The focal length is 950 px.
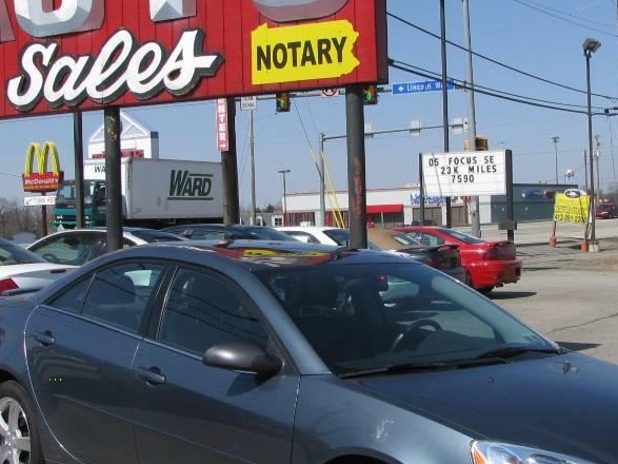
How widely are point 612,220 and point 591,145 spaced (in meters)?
35.9

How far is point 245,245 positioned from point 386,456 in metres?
2.10

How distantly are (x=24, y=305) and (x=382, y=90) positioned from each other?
26.4 m

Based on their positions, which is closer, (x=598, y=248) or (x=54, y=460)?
(x=54, y=460)

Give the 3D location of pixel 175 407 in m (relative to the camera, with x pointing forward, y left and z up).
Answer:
(4.63, 0.64, -0.85)

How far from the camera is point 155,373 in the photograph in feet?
15.7

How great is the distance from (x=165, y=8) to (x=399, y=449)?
10.2 m

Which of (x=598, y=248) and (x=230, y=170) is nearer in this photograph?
(x=230, y=170)

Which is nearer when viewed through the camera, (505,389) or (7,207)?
(505,389)

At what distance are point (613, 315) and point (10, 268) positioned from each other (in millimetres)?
10040

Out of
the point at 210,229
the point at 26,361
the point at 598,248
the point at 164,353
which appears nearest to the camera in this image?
the point at 164,353

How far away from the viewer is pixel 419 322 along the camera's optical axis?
15.8 feet

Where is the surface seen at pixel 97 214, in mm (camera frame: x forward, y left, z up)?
(38489, 8358, 676)

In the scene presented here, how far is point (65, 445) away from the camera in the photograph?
540cm

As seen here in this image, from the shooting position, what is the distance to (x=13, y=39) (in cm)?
1403

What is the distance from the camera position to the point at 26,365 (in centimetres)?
575

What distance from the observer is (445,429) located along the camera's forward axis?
3613 millimetres

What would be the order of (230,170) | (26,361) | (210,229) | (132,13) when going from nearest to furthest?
(26,361)
(132,13)
(210,229)
(230,170)

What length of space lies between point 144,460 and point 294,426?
1.12 meters

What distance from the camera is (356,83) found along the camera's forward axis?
11765 millimetres

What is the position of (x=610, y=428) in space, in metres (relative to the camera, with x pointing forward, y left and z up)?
(3.72, -1.20, -0.79)

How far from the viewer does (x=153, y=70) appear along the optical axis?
13.1 meters

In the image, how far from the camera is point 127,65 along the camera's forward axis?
13172 mm
